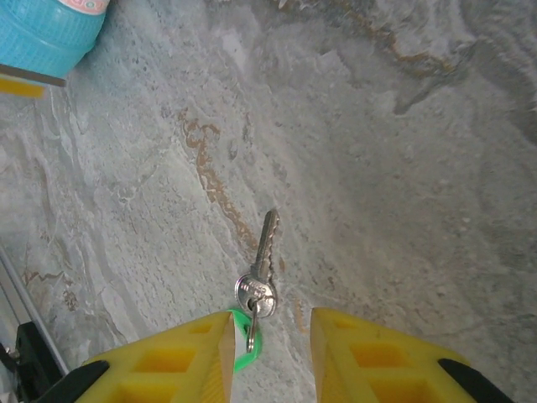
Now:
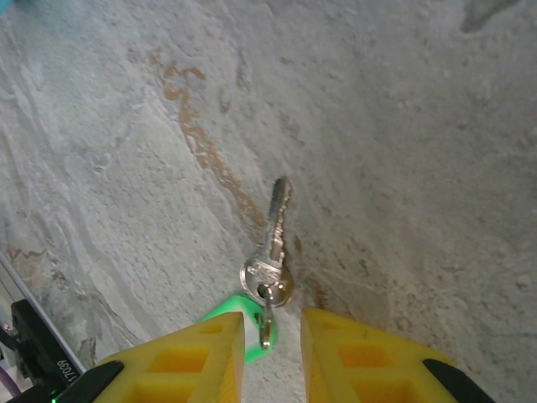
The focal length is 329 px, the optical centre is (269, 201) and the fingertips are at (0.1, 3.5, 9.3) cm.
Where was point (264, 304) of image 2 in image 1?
[252, 316]
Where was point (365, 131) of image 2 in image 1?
[332, 177]
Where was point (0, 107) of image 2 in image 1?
[44, 146]
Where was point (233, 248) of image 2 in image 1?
[231, 269]
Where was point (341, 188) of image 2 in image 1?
[315, 219]
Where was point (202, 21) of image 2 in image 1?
[221, 92]
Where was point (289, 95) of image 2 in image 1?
[280, 149]
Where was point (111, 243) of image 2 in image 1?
[125, 265]
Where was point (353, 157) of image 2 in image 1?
[324, 196]
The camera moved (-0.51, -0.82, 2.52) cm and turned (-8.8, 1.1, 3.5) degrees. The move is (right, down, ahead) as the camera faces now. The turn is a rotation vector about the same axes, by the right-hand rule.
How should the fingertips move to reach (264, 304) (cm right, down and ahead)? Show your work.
Same point in image 1: (252, 316)
Lens distortion: small
Corrected for the turn = (252, 316) rotated by (8.8, -1.1, -3.5) degrees = (252, 263)
Parallax in y = 263 - 304 = -41 px
Pixels from centre = 263 - 201 = 62 px
Depth = (focal length × move down - pixels from centre × move ahead) / parallax = (329 × (-0.82) - 62 × 2.52) / (-41) = (-269.78 - 156.24) / (-41) = -426.02 / (-41) = 10.4 cm
Right of the camera = (x - centre x) × depth / focal length = (264 - 269) × 10.4 / 329 = -0.2 cm
Down from the camera = (y - centre y) × depth / focal length = (304 - 201) × 10.4 / 329 = 3.3 cm
From the fingertips = (right, down, depth) - fingertips = (-0.2, 3.3, 10.4) - (0.1, 3.5, 9.3) = (-0.3, -0.2, 1.1) cm
Between the fingers? maybe
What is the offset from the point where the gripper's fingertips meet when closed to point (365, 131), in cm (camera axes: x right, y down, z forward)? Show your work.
Same point in image 1: (332, 177)
Lens distortion: small
Corrected for the turn = (332, 177) rotated by (8.8, -1.1, -3.5) degrees = (324, 122)
Parallax in x = 324 - 365 = -41 px
Pixels from centre = 324 - 269 = 55 px
Depth = (focal length × move right - pixels from centre × move ahead) / parallax = (329 × (-0.51) - 55 × 2.52) / (-41) = (-167.79 - 138.6) / (-41) = -306.39 / (-41) = 7.5 cm
Right of the camera = (x - centre x) × depth / focal length = (365 - 269) × 7.5 / 329 = 2.2 cm
Down from the camera = (y - centre y) × depth / focal length = (131 - 201) × 7.5 / 329 = -1.6 cm
From the fingertips = (right, down, depth) - fingertips = (2.2, -1.6, 7.5) - (0.1, 3.5, 9.3) = (2.1, -5.1, -1.8) cm
Between the fingers? no
